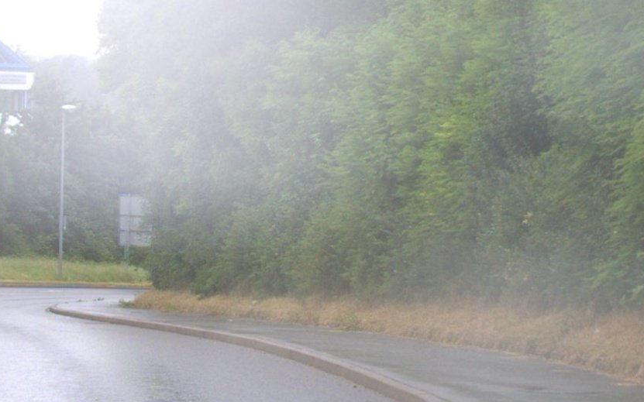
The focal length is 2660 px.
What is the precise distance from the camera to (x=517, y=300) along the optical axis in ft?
107

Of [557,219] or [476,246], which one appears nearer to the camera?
[557,219]

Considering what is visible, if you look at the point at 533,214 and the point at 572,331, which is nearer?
the point at 572,331

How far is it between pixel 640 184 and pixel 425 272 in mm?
13316

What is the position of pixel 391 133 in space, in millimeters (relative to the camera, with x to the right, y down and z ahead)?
(1188, -1151, 45414)

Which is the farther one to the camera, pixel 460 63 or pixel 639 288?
pixel 460 63

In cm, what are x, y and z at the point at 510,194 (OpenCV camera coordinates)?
(251, -8, 3530)

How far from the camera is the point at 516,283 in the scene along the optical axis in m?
35.4

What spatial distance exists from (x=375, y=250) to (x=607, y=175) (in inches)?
618

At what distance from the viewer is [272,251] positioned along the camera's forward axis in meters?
55.0

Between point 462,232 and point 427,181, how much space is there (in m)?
3.08

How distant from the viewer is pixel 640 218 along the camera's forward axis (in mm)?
28166

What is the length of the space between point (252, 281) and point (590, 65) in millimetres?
26273

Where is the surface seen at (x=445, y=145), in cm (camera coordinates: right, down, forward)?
(193, -87, 4140)

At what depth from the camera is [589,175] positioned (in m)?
30.1

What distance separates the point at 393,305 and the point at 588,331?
14353 mm

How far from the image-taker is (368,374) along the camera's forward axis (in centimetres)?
2678

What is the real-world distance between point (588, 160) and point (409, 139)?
1300cm

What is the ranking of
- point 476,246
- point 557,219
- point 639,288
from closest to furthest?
1. point 639,288
2. point 557,219
3. point 476,246

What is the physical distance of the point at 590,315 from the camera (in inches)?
1153

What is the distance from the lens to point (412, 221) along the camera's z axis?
41788mm

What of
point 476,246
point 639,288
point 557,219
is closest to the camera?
point 639,288

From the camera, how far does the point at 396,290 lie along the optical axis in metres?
44.7
